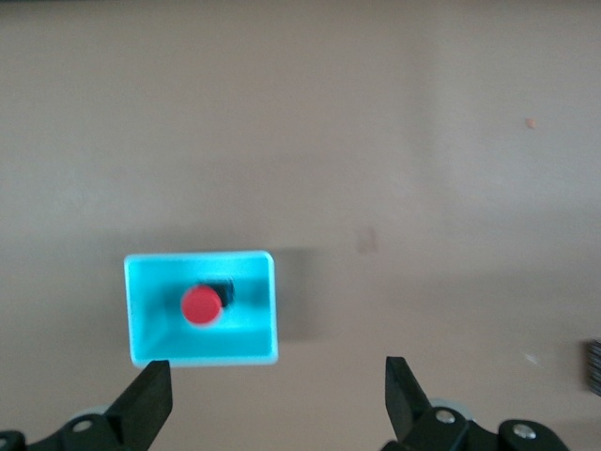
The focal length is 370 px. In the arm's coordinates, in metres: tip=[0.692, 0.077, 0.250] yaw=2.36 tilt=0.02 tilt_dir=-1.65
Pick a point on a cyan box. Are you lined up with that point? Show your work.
Cyan box: at (242, 335)
Going straight down, the gripper lands at: (297, 266)
Gap right in the picture: about -0.063 m
Gap up in the picture: about -0.075 m
Picture right, in the arm's axes = (cos(yaw), sin(yaw)) = (cos(2.36), sin(2.36)) = (-0.710, 0.704)
Picture up, in the arm's axes = (-sin(yaw), cos(yaw)) = (-0.704, -0.710)
Move = gap right * picture right + gap up * picture up = -0.063 * (-0.710, 0.704) + (-0.075) * (-0.704, -0.710) = (0.098, 0.009) m
Target = tip + move = (0.692, 0.077) + (0.098, 0.009) = (0.790, 0.086) m
Length of the move = sqrt(0.098^2 + 0.009^2) = 0.098 m
Lined up (within 0.02 m)? 0.098 >= 0.02, so no
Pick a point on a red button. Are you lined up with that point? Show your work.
Red button: at (201, 304)
Going straight down, the gripper lands at: (297, 266)
Gap right in the picture: about -0.090 m
Gap up in the picture: about -0.022 m
Picture right, in the arm's axes = (cos(yaw), sin(yaw)) = (cos(2.36), sin(2.36)) = (-0.710, 0.704)
Picture up, in the arm's axes = (-sin(yaw), cos(yaw)) = (-0.704, -0.710)
Move = gap right * picture right + gap up * picture up = -0.090 * (-0.710, 0.704) + (-0.022) * (-0.704, -0.710) = (0.079, -0.048) m
Target = tip + move = (0.692, 0.077) + (0.079, -0.048) = (0.771, 0.029) m
Length of the move = sqrt(0.079^2 + (-0.048)^2) = 0.092 m
Lined up (within 0.02 m)? 0.092 >= 0.02, so no
